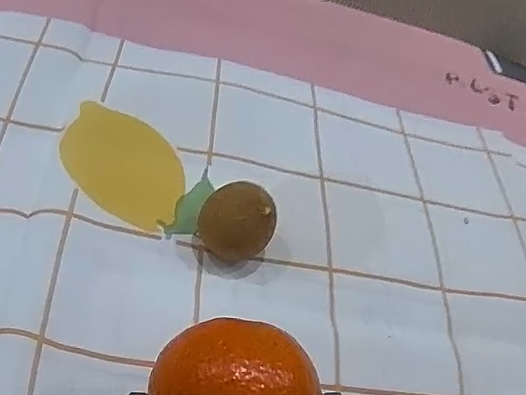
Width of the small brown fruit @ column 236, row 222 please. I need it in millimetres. 26 millimetres
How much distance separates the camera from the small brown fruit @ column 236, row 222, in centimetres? 20.7 centimetres
